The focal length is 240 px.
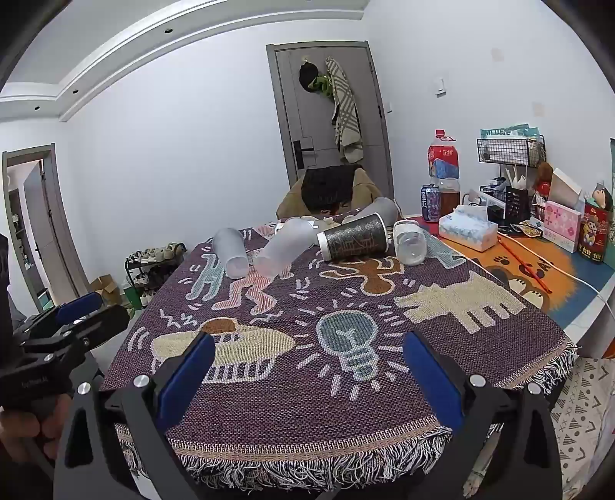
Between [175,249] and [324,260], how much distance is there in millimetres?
1754

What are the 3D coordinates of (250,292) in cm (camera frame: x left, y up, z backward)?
(11.0, -5.4, -44.2)

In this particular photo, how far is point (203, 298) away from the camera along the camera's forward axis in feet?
1.469

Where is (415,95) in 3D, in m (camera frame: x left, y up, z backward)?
(-0.719, 1.122, -1.156)

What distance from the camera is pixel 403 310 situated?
1.057 ft

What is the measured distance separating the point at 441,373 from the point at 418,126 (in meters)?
1.710

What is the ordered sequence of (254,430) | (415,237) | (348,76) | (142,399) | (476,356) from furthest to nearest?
(348,76) > (415,237) > (476,356) > (254,430) > (142,399)

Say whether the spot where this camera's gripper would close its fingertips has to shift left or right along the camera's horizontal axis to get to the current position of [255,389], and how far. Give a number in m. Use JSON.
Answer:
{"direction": "left", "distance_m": 0.060}

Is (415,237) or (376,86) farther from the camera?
(376,86)

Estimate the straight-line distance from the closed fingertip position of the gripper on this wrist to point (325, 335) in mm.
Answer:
187

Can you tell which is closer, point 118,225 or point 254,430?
point 254,430

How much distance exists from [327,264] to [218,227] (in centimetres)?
171.3

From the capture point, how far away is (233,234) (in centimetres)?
57.7

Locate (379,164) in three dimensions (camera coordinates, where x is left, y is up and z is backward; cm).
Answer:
(-63.7, 87.5, -188.1)

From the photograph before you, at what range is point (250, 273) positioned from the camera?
20.45 inches

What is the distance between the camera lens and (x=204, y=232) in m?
1.965

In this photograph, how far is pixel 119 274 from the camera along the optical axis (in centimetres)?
200.7

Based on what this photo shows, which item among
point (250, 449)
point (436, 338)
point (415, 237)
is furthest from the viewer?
point (415, 237)

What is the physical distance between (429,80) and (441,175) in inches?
36.71

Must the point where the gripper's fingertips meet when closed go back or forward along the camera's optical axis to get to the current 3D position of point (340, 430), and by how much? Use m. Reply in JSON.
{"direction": "forward", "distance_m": 0.049}

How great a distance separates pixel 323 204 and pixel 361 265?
31.92 inches

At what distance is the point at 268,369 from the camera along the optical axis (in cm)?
26.5

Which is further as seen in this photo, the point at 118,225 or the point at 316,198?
the point at 118,225

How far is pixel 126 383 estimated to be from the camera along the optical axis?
23.3 centimetres

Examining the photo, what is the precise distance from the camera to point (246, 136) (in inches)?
66.25

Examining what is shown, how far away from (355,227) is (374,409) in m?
0.356

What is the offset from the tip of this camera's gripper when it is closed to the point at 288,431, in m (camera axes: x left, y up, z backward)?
(0.019, -0.123, -0.054)
